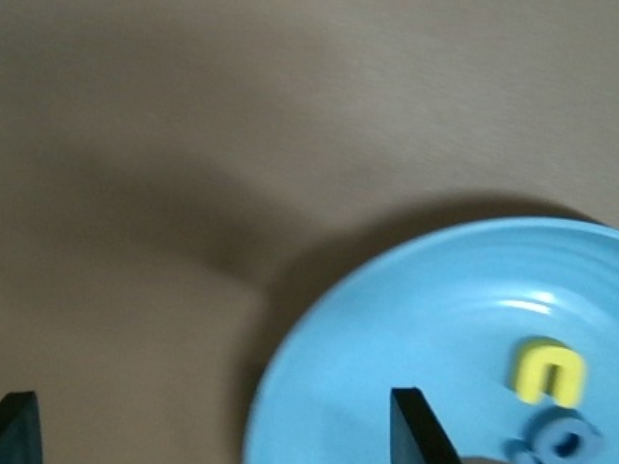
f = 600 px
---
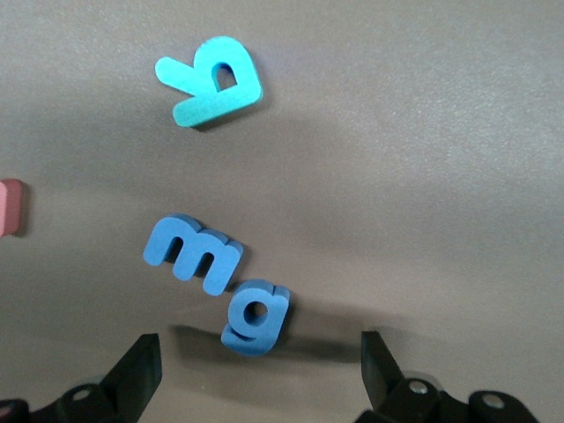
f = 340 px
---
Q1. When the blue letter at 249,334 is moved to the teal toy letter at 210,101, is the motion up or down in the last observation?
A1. Up

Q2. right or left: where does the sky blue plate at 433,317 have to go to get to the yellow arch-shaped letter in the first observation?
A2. Right

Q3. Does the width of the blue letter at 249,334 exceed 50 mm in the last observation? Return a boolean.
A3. False

